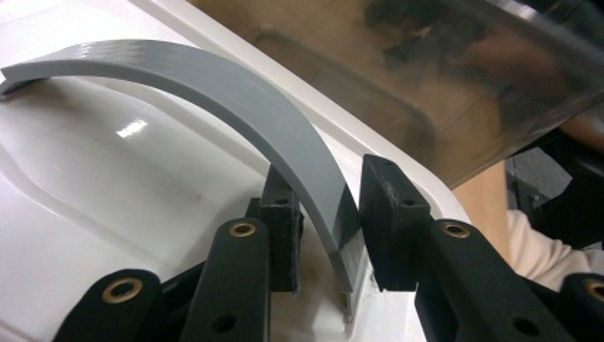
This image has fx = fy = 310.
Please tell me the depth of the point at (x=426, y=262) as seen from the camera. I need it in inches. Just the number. 2.8
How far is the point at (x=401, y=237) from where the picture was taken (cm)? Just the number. 7.6
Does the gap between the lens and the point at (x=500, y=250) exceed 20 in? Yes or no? No.
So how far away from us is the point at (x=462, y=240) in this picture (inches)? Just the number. 2.6
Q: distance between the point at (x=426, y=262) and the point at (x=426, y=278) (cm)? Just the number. 0.4
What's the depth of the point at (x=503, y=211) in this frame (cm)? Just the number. 25.2
